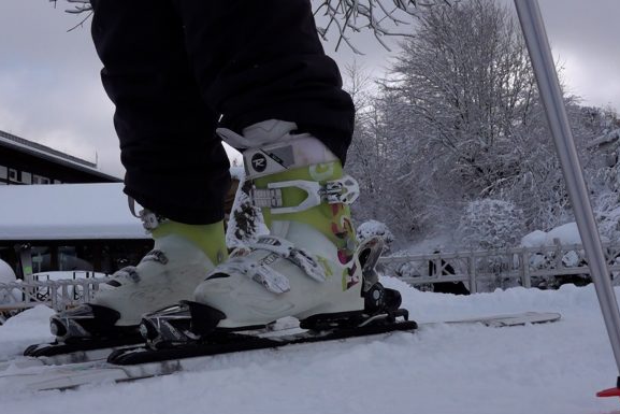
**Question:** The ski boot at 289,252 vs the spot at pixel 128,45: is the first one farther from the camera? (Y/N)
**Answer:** N.

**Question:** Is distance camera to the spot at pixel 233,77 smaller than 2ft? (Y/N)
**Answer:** N.

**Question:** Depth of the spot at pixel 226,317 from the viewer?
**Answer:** 4ft.

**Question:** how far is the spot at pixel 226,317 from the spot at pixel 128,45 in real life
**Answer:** 2ft.

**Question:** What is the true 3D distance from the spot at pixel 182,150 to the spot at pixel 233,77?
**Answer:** 1ft.

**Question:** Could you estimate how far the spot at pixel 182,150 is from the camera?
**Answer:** 5ft.

